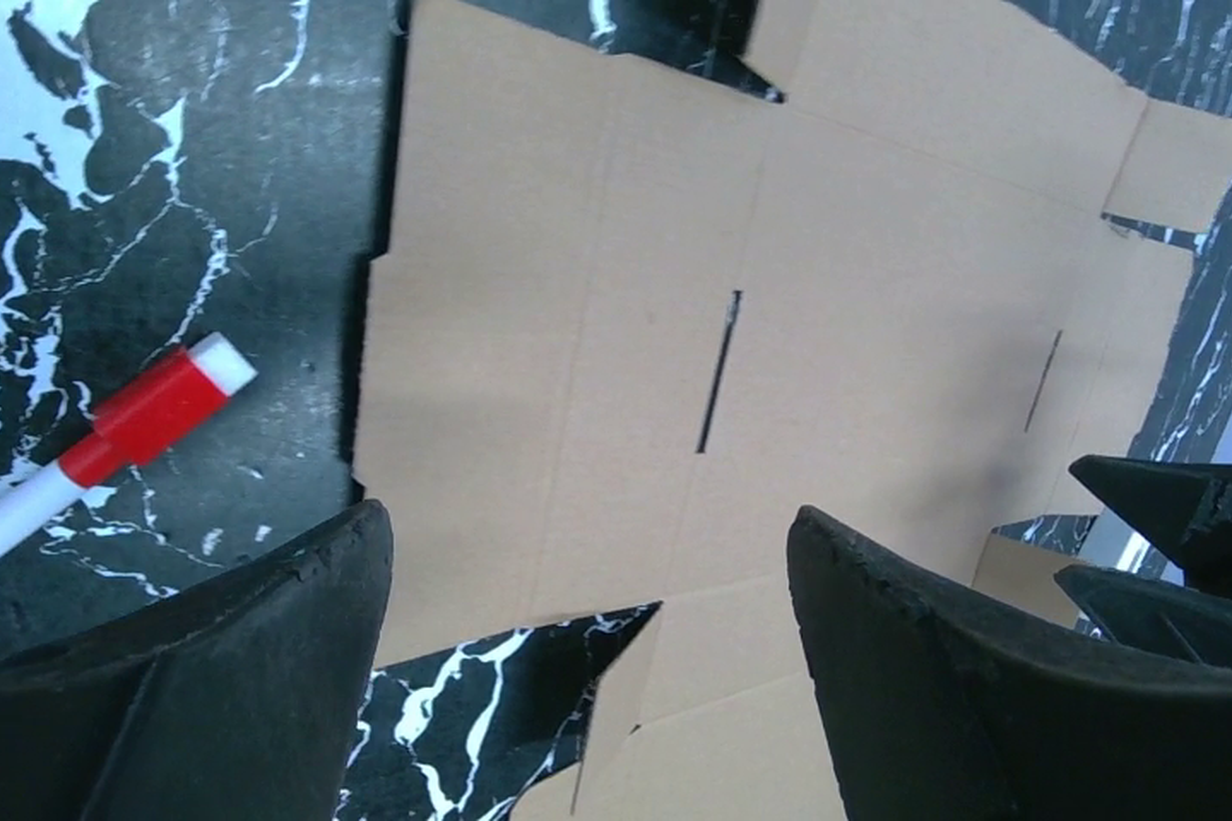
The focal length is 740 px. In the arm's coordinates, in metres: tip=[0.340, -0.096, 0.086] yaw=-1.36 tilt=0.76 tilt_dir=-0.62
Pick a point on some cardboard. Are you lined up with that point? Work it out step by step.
Cardboard: pixel (628, 200)
Going straight down, the gripper lands at: (441, 401)
Offset right in the image ≈ 0.063 m
Offset up in the image ≈ 0.049 m
Image right, in the arm's axes = (cos(yaw), sin(yaw)) = (cos(-1.36), sin(-1.36)) = (0.209, -0.978)
Image up, in the arm's axes = (-sin(yaw), cos(yaw)) = (0.978, 0.209)
Move = offset right * image right + offset up * image up = 0.063 * (0.209, -0.978) + 0.049 * (0.978, 0.209) = (0.061, -0.051) m
New position = tip + move = (0.340, -0.096) + (0.061, -0.051) = (0.401, -0.147) m
Length of the move = sqrt(0.061^2 + (-0.051)^2) = 0.080 m
Lined up (within 0.02 m)? 0.080 >= 0.02, so no
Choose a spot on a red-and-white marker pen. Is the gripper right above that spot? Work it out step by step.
Red-and-white marker pen: pixel (180, 392)
Going straight down, the gripper lands at: (441, 401)
Offset right in the image ≈ -0.062 m
Offset up in the image ≈ 0.018 m
Image right, in the arm's axes = (cos(yaw), sin(yaw)) = (cos(-1.36), sin(-1.36)) = (0.209, -0.978)
Image up, in the arm's axes = (-sin(yaw), cos(yaw)) = (0.978, 0.209)
Move = offset right * image right + offset up * image up = -0.062 * (0.209, -0.978) + 0.018 * (0.978, 0.209) = (0.005, 0.064) m
New position = tip + move = (0.340, -0.096) + (0.005, 0.064) = (0.345, -0.032) m
Length of the move = sqrt(0.005^2 + 0.064^2) = 0.064 m
Lined up (within 0.02 m)? 0.064 >= 0.02, so no
